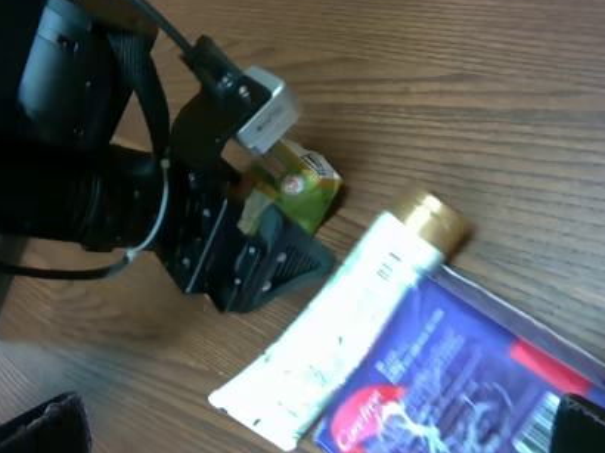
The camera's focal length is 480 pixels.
With 12 o'clock as straight ahead, which is closer to the direction of the barcode at (533, 440) for a viewer at the camera looking where it looks: 3 o'clock or 9 o'clock?
3 o'clock.
Which side of the purple packet at (434, 430) is the barcode at (533, 440) on, left or right?
Right.
Turn this photo 90° to the right: does the green packet at (294, 177) end up below or above the purple packet at (434, 430)?
Above.
